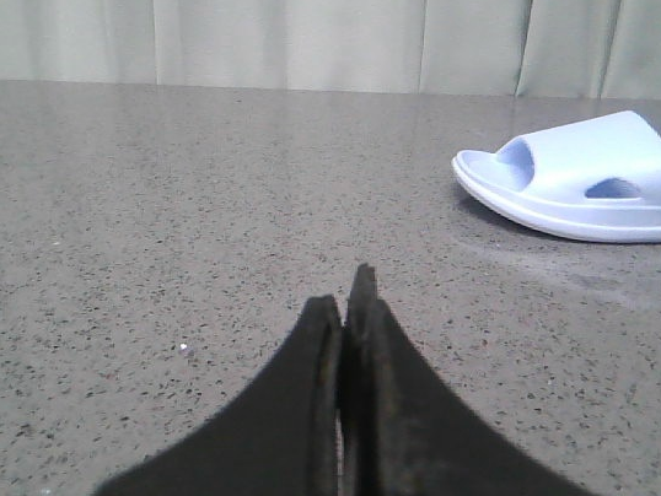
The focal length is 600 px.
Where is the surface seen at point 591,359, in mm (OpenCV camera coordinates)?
(112, 47, 259)

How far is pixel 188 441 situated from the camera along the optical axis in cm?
7.0

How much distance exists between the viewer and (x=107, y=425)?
0.225m

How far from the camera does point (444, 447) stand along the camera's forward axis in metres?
0.071

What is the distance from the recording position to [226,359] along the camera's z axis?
25.8 centimetres

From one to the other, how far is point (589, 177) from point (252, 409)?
329 mm

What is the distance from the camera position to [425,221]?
1.262 ft

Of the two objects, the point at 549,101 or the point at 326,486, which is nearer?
the point at 326,486

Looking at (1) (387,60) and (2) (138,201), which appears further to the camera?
(1) (387,60)

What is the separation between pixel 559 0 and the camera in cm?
65.7

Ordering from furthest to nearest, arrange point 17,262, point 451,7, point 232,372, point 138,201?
point 451,7 → point 138,201 → point 17,262 → point 232,372

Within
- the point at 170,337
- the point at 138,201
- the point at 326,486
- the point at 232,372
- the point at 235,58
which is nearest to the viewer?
the point at 326,486

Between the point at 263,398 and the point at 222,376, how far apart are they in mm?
173

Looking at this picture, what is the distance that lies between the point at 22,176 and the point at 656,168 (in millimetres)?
428

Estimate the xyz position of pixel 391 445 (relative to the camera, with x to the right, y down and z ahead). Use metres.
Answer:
(0.007, 0.023, 0.073)

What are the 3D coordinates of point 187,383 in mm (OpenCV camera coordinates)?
(-56, 53, 245)

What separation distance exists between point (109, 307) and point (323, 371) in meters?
0.222

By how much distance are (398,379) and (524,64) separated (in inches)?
27.04

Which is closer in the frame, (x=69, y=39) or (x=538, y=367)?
(x=538, y=367)

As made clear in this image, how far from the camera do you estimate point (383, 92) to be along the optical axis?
72.4 centimetres

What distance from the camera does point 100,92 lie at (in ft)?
2.265

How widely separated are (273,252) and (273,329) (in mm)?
75

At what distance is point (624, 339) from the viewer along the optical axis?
27.3cm
